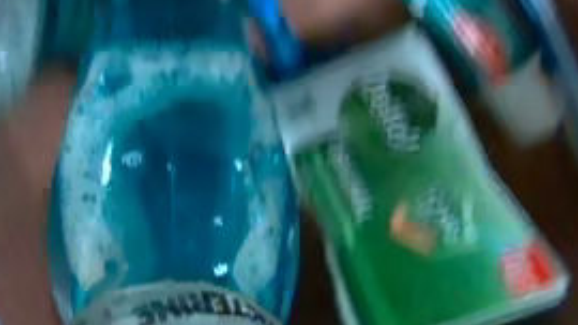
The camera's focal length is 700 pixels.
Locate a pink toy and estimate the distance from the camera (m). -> No pink toy in view
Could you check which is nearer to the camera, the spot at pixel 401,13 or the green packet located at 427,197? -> green packet located at 427,197
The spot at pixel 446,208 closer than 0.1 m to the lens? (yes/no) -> No
